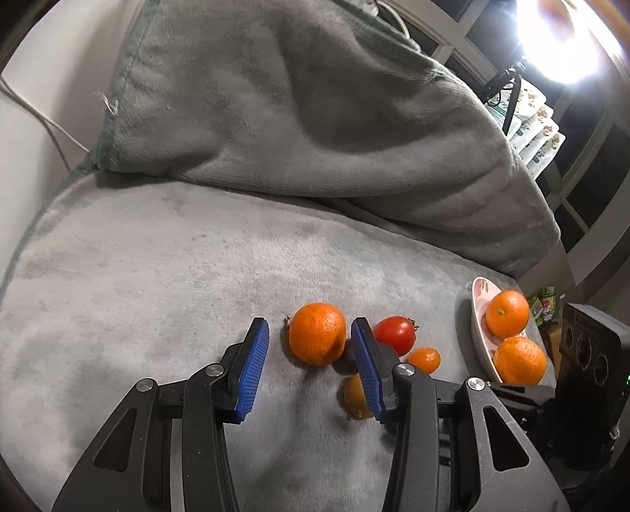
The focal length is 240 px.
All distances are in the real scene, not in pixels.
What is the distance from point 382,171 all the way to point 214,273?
0.173 meters

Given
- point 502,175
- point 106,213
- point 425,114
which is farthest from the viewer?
point 502,175

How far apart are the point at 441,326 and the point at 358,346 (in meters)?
0.163

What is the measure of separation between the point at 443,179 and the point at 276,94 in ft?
0.622

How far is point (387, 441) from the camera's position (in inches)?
4.79

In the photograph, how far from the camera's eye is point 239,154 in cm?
18.2

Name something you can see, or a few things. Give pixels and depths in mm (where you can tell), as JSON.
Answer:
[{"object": "bright lamp", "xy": [559, 47]}, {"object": "red tomato", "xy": [396, 334], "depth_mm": 153}, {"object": "small orange tomato", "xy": [424, 359], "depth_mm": 158}, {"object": "bunched grey blanket", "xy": [315, 117], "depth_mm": 183}, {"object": "small mandarin", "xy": [317, 332], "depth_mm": 124}]

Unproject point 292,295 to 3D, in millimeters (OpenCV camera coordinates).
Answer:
(-12, 23, 164)

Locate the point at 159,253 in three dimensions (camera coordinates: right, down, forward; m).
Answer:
(-0.098, -0.005, 0.135)

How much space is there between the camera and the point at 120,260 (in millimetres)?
118

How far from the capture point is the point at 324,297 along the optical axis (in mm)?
176

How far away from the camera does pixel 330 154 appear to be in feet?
0.666

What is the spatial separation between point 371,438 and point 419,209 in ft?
0.812

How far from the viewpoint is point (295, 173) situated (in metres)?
0.200

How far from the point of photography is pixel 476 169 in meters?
0.217

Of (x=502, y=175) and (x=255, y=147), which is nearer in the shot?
(x=255, y=147)

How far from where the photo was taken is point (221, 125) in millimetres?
163

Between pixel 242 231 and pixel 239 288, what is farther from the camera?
pixel 242 231
